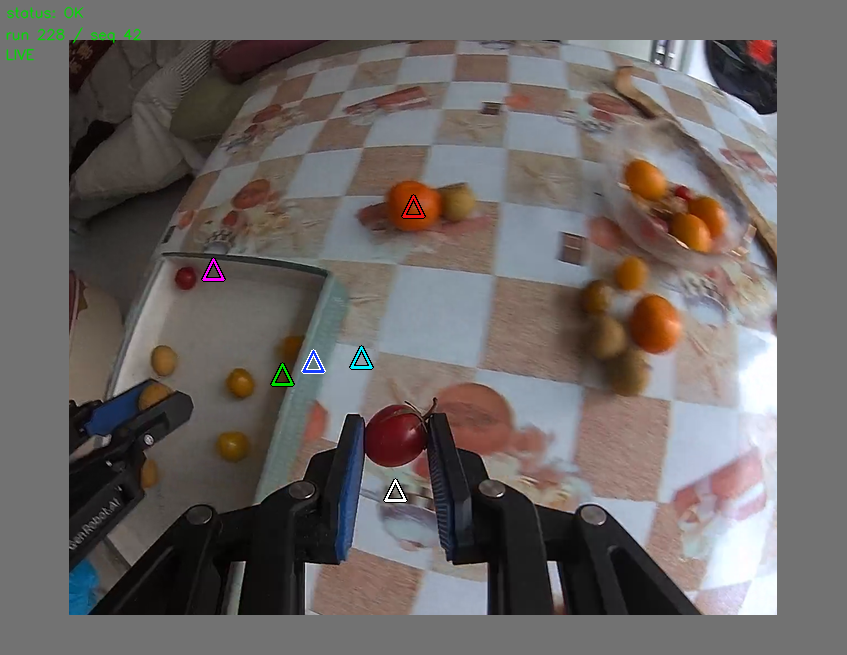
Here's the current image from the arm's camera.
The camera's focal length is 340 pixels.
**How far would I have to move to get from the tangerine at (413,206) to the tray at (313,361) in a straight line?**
Roughly 11.9 centimetres.

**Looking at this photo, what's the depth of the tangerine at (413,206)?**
Roughly 21.7 centimetres.

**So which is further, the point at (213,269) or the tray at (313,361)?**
The point at (213,269).

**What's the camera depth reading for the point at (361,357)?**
Roughly 21.6 centimetres.

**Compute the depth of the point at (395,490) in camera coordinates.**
Roughly 18.3 centimetres.

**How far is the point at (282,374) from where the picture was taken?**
Roughly 21.8 centimetres.

